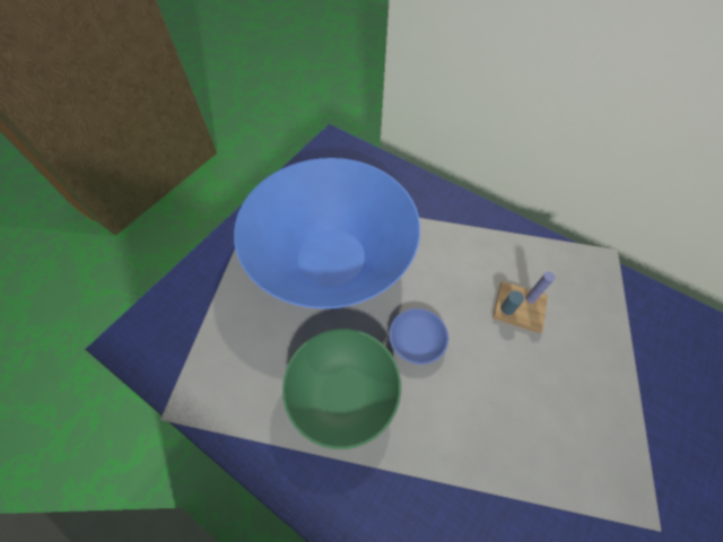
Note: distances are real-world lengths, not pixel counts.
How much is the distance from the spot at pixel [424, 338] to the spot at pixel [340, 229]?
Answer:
22.0 cm.
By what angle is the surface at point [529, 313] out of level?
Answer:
0 degrees.
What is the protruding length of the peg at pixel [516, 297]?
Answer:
3.6 cm.
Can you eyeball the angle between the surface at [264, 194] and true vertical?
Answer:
41 degrees.
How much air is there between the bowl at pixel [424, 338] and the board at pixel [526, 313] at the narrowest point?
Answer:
7.5 cm.
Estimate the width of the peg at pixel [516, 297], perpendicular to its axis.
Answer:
2.1 cm.
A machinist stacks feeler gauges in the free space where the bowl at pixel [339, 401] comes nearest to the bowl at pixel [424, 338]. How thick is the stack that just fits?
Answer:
2.4 cm.
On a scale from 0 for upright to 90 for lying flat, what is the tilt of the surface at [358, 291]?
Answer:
41 degrees.
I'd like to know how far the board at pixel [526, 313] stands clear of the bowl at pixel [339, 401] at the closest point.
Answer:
16.9 cm.
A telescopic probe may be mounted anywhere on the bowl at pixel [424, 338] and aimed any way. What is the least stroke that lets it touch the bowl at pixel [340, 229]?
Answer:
5.7 cm.
